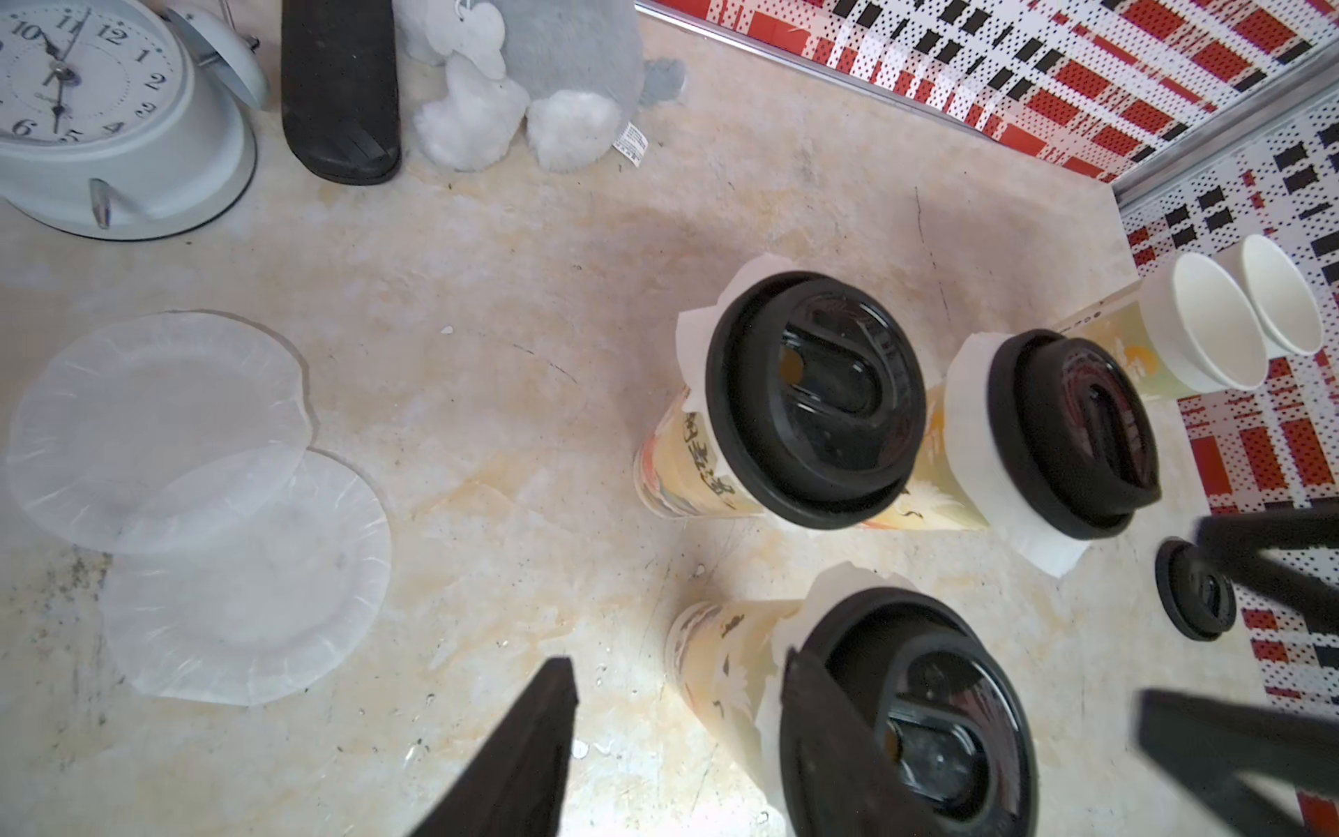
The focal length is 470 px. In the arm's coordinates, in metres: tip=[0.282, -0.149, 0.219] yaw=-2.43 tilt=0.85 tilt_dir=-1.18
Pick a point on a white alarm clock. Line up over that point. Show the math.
White alarm clock: pixel (127, 144)
Where the gripper would land: (560, 615)
Error right in the picture ≈ -0.227 m
Error up in the picture ≈ 0.205 m
Picture right, in the arm's axes = (cos(yaw), sin(yaw)) = (cos(-2.43), sin(-2.43)) = (-0.757, -0.653)
Picture up, in the arm's axes = (-sin(yaw), cos(yaw)) = (0.653, -0.757)
Move = error right · picture right + error up · picture up = -0.227 · (-0.757, -0.653) + 0.205 · (0.653, -0.757) = (0.306, -0.007) m
Target = tip + move = (0.282, -0.149) + (0.306, -0.007) = (0.588, -0.156) m
Length of the move = √(0.306² + (-0.007)²) = 0.306 m
Already lined up (within 0.02 m)? 0.306 ≥ 0.02, so no
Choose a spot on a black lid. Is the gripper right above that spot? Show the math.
Black lid: pixel (816, 388)
Where the gripper would land: (560, 615)
Error right in the picture ≈ 0.059 m
Error up in the picture ≈ 0.076 m
Picture right, in the arm's axes = (cos(yaw), sin(yaw)) = (cos(-2.43), sin(-2.43)) = (-0.757, -0.653)
Picture up, in the arm's axes = (-sin(yaw), cos(yaw)) = (0.653, -0.757)
Move = error right · picture right + error up · picture up = 0.059 · (-0.757, -0.653) + 0.076 · (0.653, -0.757) = (0.005, -0.096) m
Target = tip + move = (0.282, -0.149) + (0.005, -0.096) = (0.287, -0.245) m
Length of the move = √(0.005² + (-0.096)²) = 0.096 m
Lined up (within 0.02 m)? 0.096 ≥ 0.02, so no
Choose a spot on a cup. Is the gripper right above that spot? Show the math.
Cup: pixel (1178, 323)
Where the gripper would land: (560, 615)
Error right in the picture ≈ 0.335 m
Error up in the picture ≈ 0.155 m
Picture right, in the arm's axes = (cos(yaw), sin(yaw)) = (cos(-2.43), sin(-2.43)) = (-0.757, -0.653)
Picture up, in the arm's axes = (-sin(yaw), cos(yaw)) = (0.653, -0.757)
Move = error right · picture right + error up · picture up = 0.335 · (-0.757, -0.653) + 0.155 · (0.653, -0.757) = (-0.152, -0.336) m
Target = tip + move = (0.282, -0.149) + (-0.152, -0.336) = (0.130, -0.485) m
Length of the move = √((-0.152)² + (-0.336)²) = 0.369 m
Lined up (within 0.02 m)? 0.369 ≥ 0.02, so no
